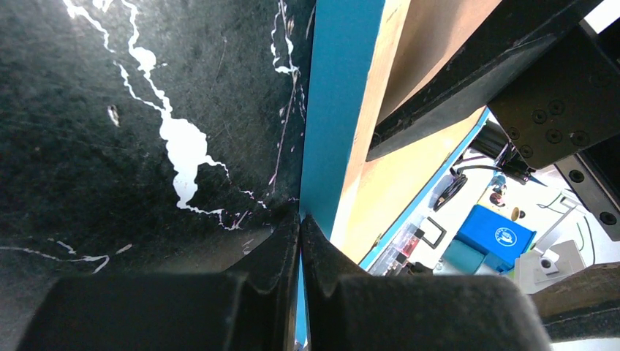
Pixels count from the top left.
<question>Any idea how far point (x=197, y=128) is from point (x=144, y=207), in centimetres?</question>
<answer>~2.3 centimetres.</answer>
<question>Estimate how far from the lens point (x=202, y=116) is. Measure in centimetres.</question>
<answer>~7.5 centimetres.</answer>
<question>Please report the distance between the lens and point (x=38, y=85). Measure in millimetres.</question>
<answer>~47 millimetres.</answer>
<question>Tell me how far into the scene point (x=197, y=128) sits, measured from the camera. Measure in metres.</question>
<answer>~0.076 metres.</answer>
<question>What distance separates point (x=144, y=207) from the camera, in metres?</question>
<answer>~0.076 metres.</answer>
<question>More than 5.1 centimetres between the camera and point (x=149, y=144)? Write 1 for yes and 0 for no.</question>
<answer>1</answer>
